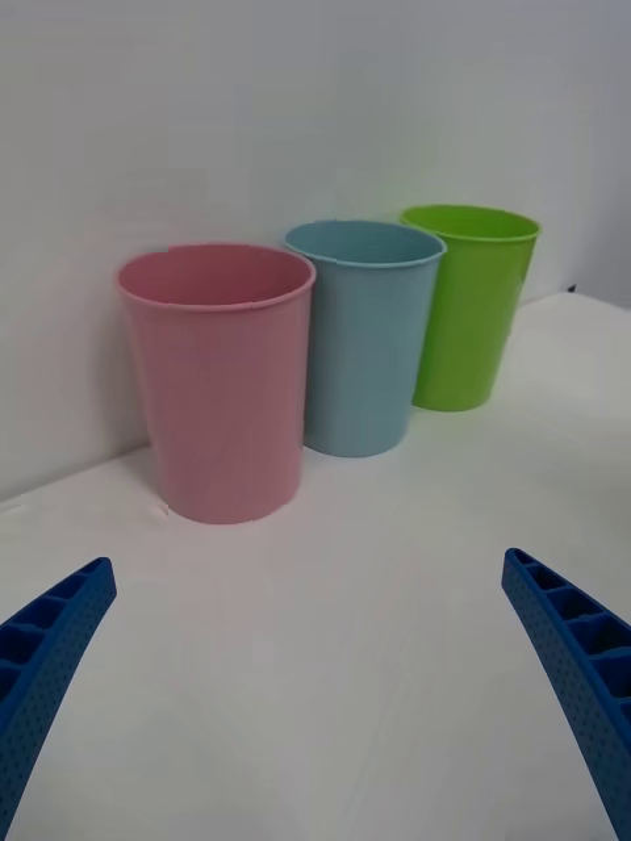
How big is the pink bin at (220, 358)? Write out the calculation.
Real span: about 26.6 cm
Opposite edges: (216, 243), (216, 522)
Span in the image = 522 - 243 = 279 px
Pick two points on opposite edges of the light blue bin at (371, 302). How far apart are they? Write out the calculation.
Real span: about 26.3 cm
Opposite edges: (365, 221), (365, 455)
Span in the image = 455 - 221 = 234 px
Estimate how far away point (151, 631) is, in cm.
40.1
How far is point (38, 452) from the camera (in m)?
0.51
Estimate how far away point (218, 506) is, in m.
0.48
